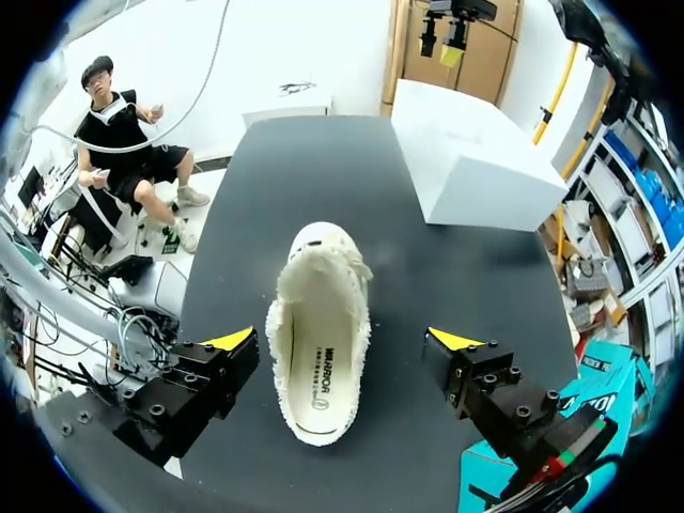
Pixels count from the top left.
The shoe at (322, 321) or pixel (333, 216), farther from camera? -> Pixel (333, 216).
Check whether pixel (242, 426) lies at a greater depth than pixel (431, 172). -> No.
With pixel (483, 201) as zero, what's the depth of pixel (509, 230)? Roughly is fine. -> About 6 centimeters.
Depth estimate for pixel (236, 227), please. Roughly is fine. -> About 34 centimeters.
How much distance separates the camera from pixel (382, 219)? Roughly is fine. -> About 36 centimeters.
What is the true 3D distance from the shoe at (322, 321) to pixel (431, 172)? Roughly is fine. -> About 27 centimeters.
